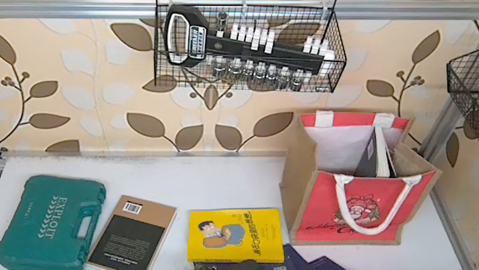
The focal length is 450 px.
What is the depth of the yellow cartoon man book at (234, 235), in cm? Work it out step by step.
Opposite edges: (187, 235), (282, 235)
Actual size ~ 21.3 cm
Apparent size = 282 - 187 = 95 px
Distance from the camera = focal length * actual size / apparent size = 450 * 21.3 / 95 = 100.9 cm
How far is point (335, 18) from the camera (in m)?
0.894
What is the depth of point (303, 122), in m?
0.969
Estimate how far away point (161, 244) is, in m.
1.035
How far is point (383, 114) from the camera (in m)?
0.960
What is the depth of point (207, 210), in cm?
108.1
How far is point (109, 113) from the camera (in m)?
1.156
